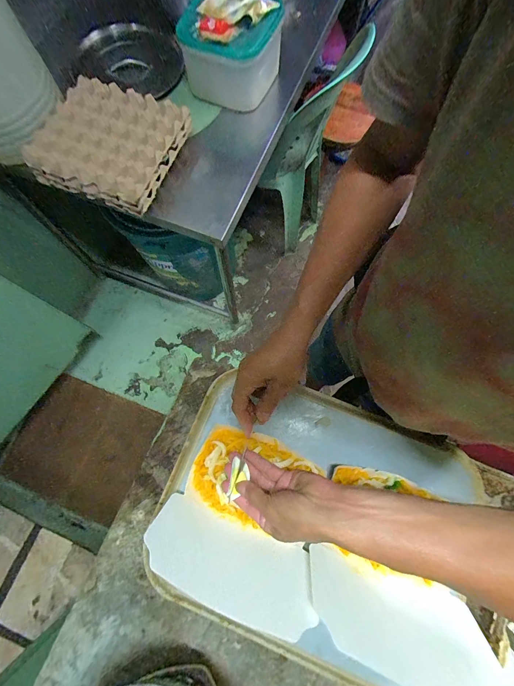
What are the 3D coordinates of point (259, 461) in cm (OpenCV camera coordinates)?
(0.3, 15.4, 36.4)

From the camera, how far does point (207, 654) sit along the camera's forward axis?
378 mm

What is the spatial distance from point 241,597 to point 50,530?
109.7cm

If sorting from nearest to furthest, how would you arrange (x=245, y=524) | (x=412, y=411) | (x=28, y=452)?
(x=412, y=411) → (x=245, y=524) → (x=28, y=452)

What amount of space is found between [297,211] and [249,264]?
317 mm

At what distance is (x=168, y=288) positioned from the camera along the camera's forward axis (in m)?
1.22

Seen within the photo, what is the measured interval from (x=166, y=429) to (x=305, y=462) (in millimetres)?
228

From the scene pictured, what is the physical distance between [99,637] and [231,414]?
1.139 feet

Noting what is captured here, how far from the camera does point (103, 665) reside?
0.37 meters

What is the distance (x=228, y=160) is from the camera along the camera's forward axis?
83.7 cm

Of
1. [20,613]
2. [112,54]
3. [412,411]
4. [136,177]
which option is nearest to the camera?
[412,411]

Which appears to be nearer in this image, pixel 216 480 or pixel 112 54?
pixel 216 480

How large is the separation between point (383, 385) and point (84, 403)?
1263 mm

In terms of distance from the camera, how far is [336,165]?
138.9 centimetres

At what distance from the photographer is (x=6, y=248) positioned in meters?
0.95

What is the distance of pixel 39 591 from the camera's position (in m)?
0.93

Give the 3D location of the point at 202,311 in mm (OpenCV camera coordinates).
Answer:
(-255, -145, 1344)

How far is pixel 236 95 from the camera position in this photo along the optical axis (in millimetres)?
710

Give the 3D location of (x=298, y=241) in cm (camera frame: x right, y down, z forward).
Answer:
(20.8, -50.1, 144.4)

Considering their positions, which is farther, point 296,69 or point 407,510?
point 296,69

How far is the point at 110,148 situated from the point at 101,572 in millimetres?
818

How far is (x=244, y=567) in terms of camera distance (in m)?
0.33

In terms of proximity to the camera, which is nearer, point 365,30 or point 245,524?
point 245,524
